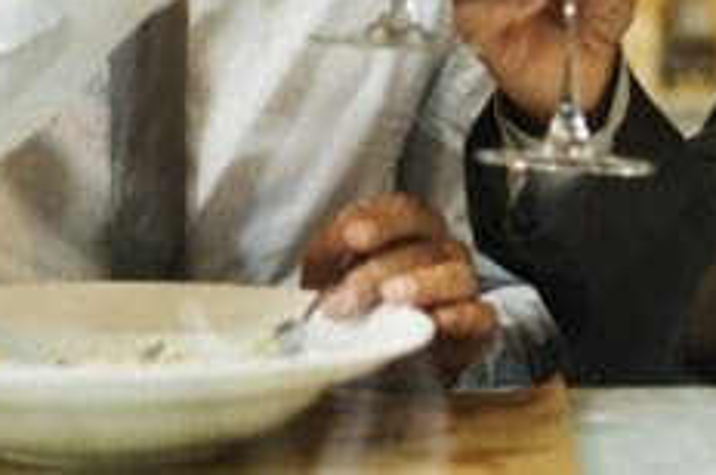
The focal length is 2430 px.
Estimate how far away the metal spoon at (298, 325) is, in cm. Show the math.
Edge pixels: (270, 341), (323, 299)
True size parallel to the image plane ≈ 4.2 cm
Size in the image = √((323 − 270)² + (341 − 299)²) = 68 px
Distance from the camera = focal length × true size ÷ size in the image = 2430 × 4.2 ÷ 68 = 150.1 cm
